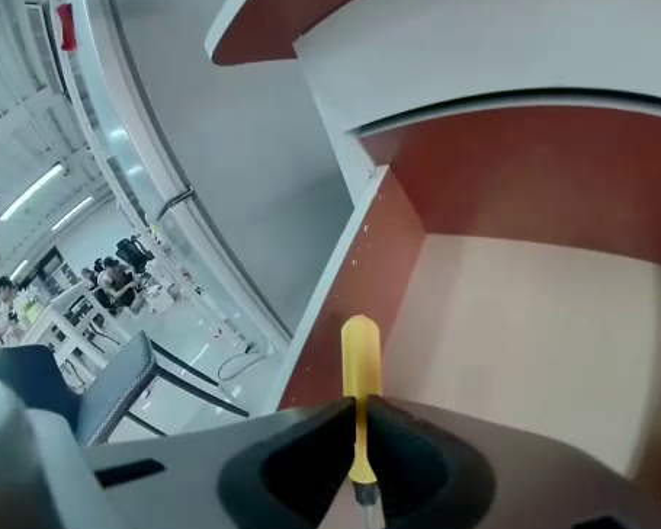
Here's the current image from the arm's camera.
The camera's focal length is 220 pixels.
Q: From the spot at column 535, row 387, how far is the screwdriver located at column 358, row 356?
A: 5.8 in
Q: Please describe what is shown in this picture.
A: A black gripper holds a screwdriver beside an open drawer, while a chair and people at work are visible in the background of a bright room.
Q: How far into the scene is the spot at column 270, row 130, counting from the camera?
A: 20.0 in
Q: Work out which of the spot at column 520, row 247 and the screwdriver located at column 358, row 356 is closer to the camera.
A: The screwdriver located at column 358, row 356
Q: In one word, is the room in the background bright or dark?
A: Bright
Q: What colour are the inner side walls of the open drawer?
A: The inner side walls of the open drawer are reddish-brown.
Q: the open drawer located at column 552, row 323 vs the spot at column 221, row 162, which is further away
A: The spot at column 221, row 162
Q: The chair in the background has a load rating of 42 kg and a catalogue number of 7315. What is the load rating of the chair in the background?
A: 42 kg
